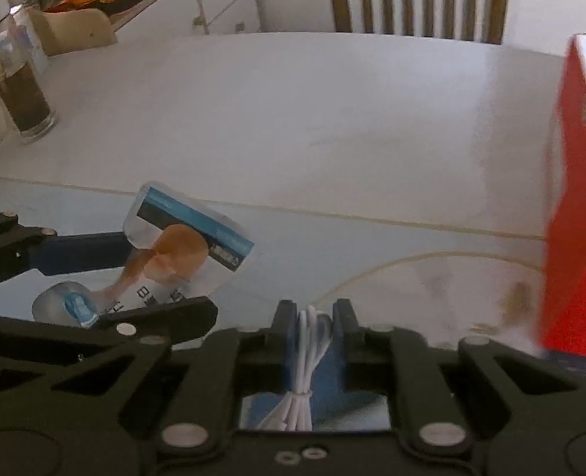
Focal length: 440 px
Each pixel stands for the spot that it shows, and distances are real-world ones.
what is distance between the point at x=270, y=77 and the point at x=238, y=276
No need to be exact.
25 centimeters.

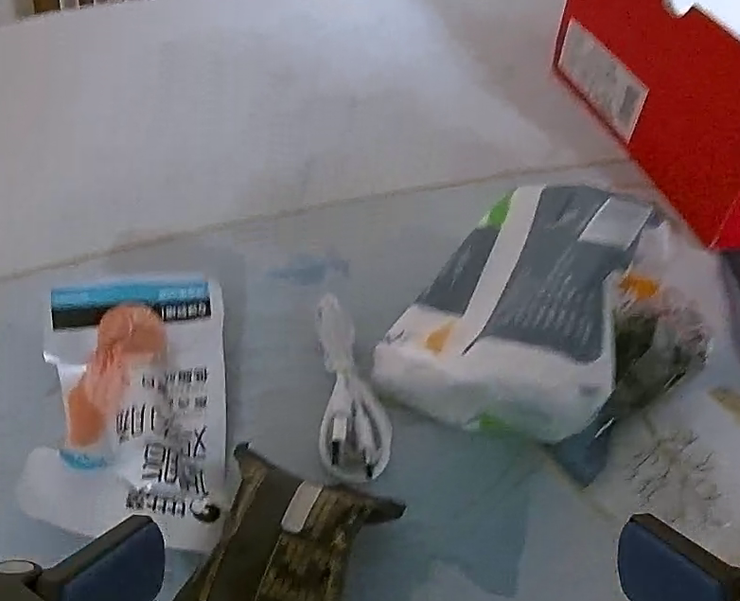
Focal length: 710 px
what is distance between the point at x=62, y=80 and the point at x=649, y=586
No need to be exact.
45 centimeters.

